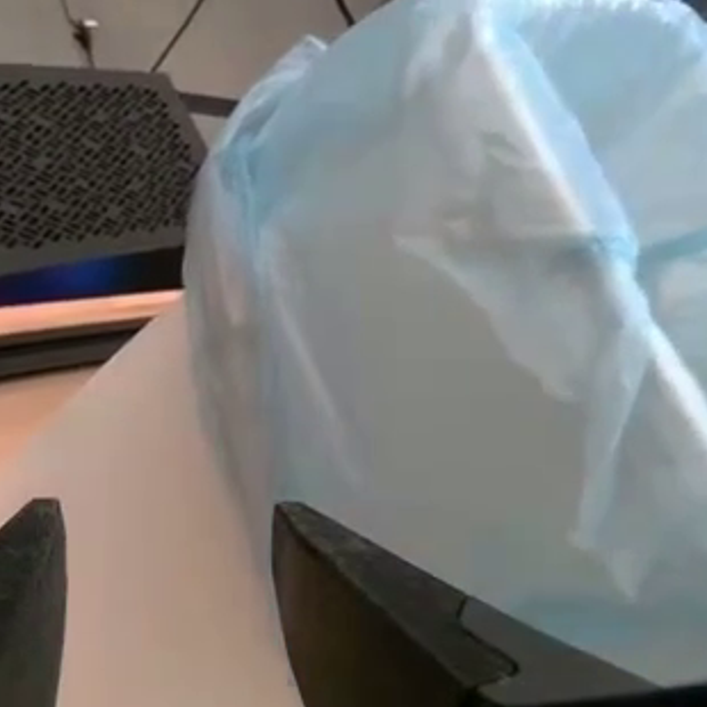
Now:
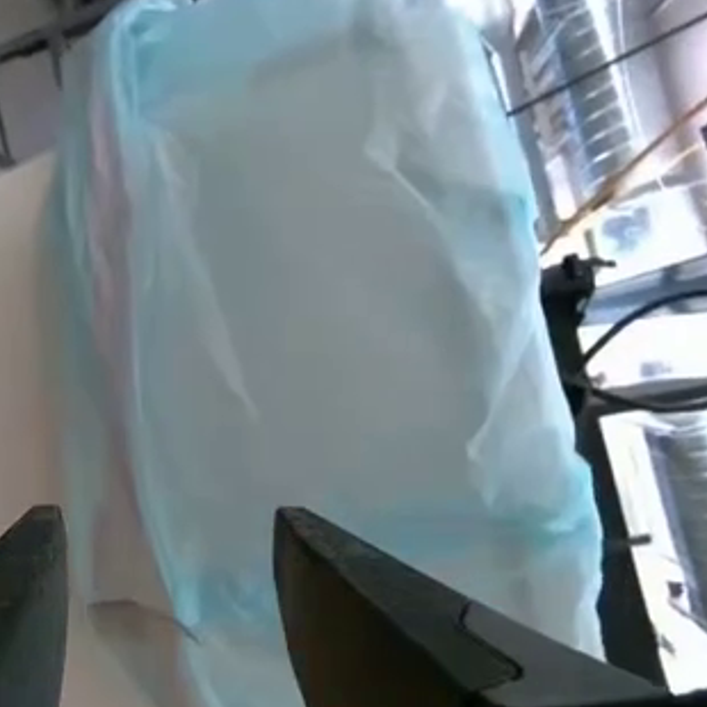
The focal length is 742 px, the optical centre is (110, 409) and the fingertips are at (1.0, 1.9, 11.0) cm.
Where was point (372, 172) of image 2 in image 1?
[414, 260]
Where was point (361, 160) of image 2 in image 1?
[400, 250]
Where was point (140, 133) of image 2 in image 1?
[254, 242]
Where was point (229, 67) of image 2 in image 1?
[330, 150]
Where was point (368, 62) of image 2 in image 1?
[427, 125]
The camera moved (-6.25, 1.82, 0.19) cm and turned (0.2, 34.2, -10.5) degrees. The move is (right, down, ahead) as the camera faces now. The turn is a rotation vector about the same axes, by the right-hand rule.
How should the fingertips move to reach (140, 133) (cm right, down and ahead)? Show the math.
In image 1: (254, 242)
Lens distortion: small
Corrected for the turn = (254, 242) rotated by (-0.2, -34.2, 10.5) degrees = (-174, 223)
Shift in x = -174 - 140 = -314 px
Pixels from centre = -174 - 110 = -284 px
Depth = (focal length · move right - pixels from centre · move ahead) / shift = (742 · (-6.25) - (-284) · 0.19) / (-314) = (-4637.5 - (-53.96)) / (-314) = -4583.54 / (-314) = 14.6 cm
Right of the camera = (x - centre x) · depth / focal length = (140 - 110) · 14.6 / 742 = 0.6 cm
Down from the camera = (y - centre y) · depth / focal length = (133 - 409) · 14.6 / 742 = -5.4 cm
From the fingertips = (right, down, depth) - fingertips = (0.6, -5.4, 14.6) - (1.0, 1.9, 11.0) = (-0.4, -7.3, 3.6) cm
Would closing now pinch that exact spot? no
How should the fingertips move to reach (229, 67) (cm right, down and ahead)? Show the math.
In image 1: (330, 150)
Lens distortion: small
Corrected for the turn = (330, 150) rotated by (-0.2, -34.2, 10.5) degrees = (-80, 159)
Shift in x = -80 - 229 = -309 px
Pixels from centre = -80 - 110 = -190 px
Depth = (focal length · move right - pixels from centre · move ahead) / shift = (742 · (-6.25) - (-190) · 0.19) / (-309) = (-4637.5 - (-36.1)) / (-309) = -4601.4 / (-309) = 14.9 cm
Right of the camera = (x - centre x) · depth / focal length = (229 - 110) · 14.9 / 742 = 2.4 cm
Down from the camera = (y - centre y) · depth / focal length = (67 - 409) · 14.9 / 742 = -6.9 cm
From the fingertips = (right, down, depth) - fingertips = (2.4, -6.9, 14.9) - (1.0, 1.9, 11.0) = (1.4, -8.8, 3.9) cm
Would closing now pinch that exact spot? no
